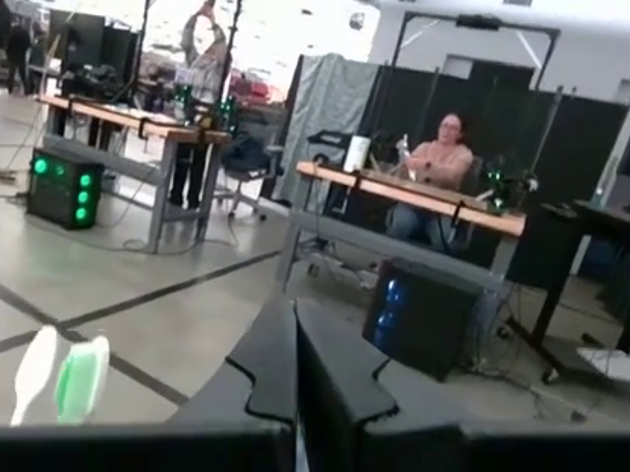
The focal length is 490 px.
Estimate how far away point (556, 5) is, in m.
4.60
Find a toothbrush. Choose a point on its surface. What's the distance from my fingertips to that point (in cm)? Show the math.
Where the fingertips would meet: at (297, 319), depth ≈ 10.9 cm
Toothbrush: at (85, 366), depth ≈ 19.0 cm
Ahead = object depth - fingertip depth = 19.0 - 10.9 = 8.1 cm
Right of the fingertips ≈ -7.4 cm
Down from the fingertips ≈ 3.2 cm
Distance = √(ahead² + right² + down²) = √(8.1² + (-7.4)² + 3.2²) = 11.4 cm
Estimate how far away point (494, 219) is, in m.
2.40
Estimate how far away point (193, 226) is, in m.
3.83
